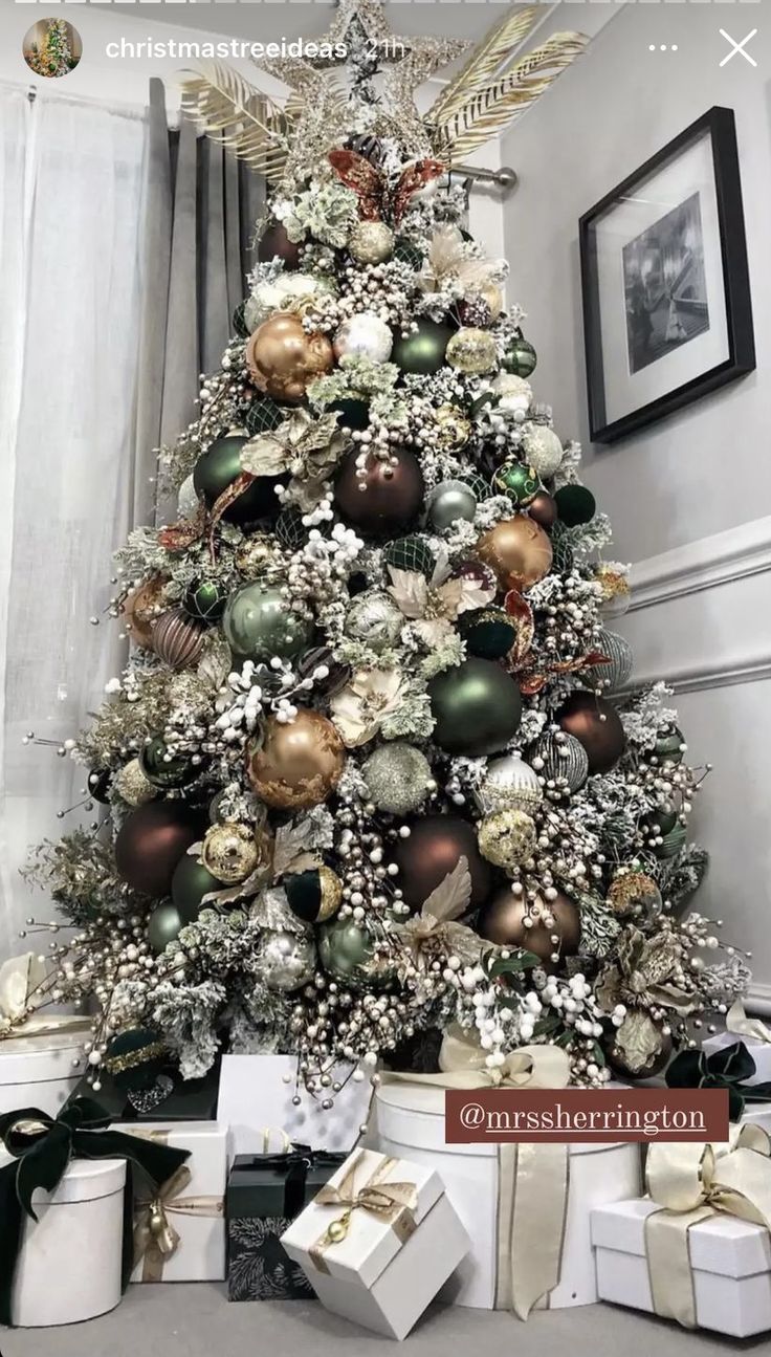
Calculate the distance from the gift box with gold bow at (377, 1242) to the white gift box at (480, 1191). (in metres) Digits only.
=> 0.17
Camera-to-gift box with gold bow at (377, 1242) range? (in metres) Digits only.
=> 1.60
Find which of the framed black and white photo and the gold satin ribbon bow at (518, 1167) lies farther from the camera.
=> framed black and white photo
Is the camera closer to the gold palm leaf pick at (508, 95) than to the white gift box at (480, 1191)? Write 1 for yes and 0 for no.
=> 0
